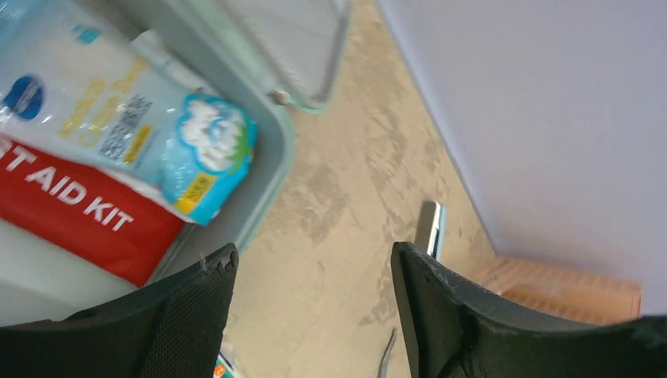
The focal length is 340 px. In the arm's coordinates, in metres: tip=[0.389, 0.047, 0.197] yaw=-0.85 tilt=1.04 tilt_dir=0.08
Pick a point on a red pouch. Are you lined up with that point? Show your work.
Red pouch: pixel (65, 202)
Going straight down, the gripper lands at: (196, 218)
Offset right in the picture ~ -0.070 m
Offset up in the picture ~ 0.013 m
Picture right, in the arm's axes = (cos(yaw), sin(yaw)) = (cos(-0.85), sin(-0.85)) = (0.660, -0.751)
Picture up, in the arm's axes = (-sin(yaw), cos(yaw)) = (0.751, 0.660)
Move = offset right * picture right + offset up * picture up = -0.070 * (0.660, -0.751) + 0.013 * (0.751, 0.660) = (-0.036, 0.061) m
New position = tip + move = (0.389, 0.047) + (-0.036, 0.061) = (0.353, 0.108) m
Distance to move = sqrt((-0.036)**2 + 0.061**2) = 0.071 m
Lined up (within 0.02 m)? 0.071 >= 0.02, so no
